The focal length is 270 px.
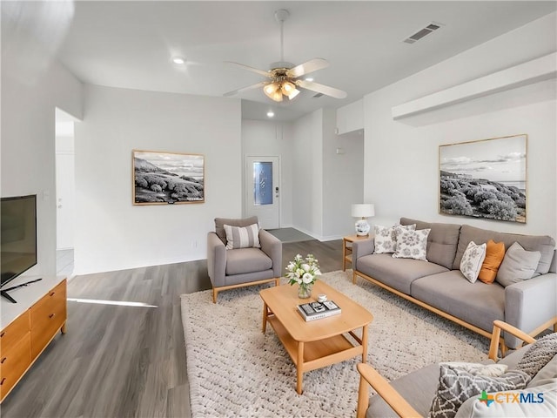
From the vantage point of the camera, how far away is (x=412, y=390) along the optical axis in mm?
1279

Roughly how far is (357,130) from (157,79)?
144 inches

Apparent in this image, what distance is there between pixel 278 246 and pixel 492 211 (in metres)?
2.48

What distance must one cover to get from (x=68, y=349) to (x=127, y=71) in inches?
131

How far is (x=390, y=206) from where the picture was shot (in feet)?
14.5

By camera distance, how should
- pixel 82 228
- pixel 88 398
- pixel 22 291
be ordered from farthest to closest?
pixel 82 228
pixel 22 291
pixel 88 398

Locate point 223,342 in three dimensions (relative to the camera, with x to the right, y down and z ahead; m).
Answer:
(-0.49, 1.18, 2.35)

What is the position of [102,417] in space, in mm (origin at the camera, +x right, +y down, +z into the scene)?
(-1062, 1256, 1610)

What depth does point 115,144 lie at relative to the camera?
13.8ft

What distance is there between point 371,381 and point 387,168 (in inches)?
151

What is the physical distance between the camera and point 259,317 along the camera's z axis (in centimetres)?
278

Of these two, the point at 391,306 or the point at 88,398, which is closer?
the point at 88,398

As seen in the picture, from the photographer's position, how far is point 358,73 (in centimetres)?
380

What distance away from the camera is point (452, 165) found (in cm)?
340

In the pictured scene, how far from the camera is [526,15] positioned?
8.14 feet

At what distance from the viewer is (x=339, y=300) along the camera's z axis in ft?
7.56

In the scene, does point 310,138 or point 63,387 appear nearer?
point 63,387

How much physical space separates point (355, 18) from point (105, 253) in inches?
182

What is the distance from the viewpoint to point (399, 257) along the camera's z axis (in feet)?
10.9

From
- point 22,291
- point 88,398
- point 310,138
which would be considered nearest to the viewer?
point 88,398

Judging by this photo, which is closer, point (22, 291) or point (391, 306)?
point (22, 291)

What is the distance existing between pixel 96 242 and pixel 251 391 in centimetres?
366

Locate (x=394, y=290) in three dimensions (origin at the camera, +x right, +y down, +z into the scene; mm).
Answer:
(1294, 907, 2977)
